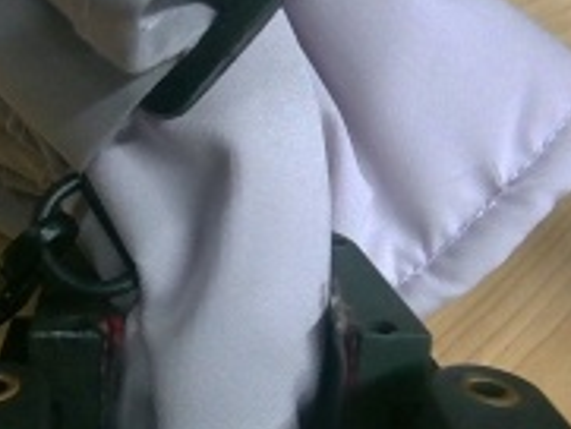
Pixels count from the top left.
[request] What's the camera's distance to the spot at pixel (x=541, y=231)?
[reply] 19.8 cm.
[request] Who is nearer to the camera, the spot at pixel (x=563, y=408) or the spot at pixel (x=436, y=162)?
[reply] The spot at pixel (x=436, y=162).
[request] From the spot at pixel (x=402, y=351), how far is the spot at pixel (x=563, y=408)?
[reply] 10.8 cm.
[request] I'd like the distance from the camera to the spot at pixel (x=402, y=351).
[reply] 8.1 cm.
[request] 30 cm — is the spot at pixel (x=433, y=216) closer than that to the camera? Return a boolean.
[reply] True
